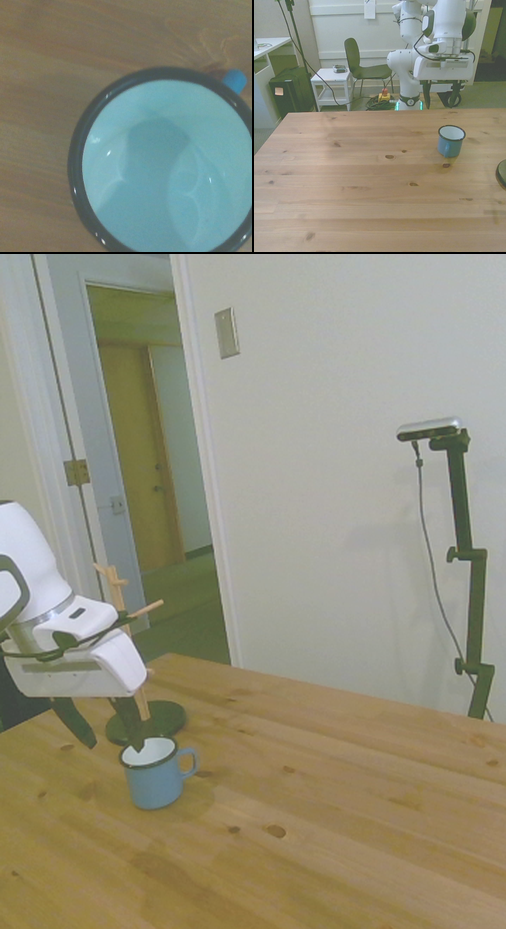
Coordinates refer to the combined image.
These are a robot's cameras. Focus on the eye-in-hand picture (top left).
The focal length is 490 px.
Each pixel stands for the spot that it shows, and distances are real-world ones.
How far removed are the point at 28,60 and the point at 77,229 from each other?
0.355 ft

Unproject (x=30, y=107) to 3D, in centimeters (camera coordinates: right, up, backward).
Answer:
(-5.7, 1.1, -30.1)

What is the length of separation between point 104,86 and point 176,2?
7.7cm

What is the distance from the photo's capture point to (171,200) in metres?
0.288

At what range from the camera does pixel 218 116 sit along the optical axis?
241 mm

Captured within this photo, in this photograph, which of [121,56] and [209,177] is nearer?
[209,177]

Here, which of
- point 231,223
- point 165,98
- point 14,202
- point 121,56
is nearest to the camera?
point 231,223

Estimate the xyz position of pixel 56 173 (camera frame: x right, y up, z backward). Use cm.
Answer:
(-4.0, -2.8, -29.0)

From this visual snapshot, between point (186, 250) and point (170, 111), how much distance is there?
0.081 meters

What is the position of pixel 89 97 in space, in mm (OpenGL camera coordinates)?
(-23, 18, -304)

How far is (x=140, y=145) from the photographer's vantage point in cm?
29.5

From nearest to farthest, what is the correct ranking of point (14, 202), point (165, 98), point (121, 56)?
point (165, 98)
point (14, 202)
point (121, 56)

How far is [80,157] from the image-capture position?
0.703 feet

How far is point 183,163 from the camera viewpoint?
294 millimetres

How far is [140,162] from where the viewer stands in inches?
11.53

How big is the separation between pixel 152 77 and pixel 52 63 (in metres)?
0.104

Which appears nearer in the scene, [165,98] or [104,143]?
[165,98]

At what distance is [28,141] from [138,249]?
9.0cm

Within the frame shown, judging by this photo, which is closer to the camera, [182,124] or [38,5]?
[182,124]

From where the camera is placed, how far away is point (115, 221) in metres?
0.284

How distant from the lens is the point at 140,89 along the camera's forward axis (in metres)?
0.228

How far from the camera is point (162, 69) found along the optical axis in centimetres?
22.5

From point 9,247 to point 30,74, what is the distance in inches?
4.07
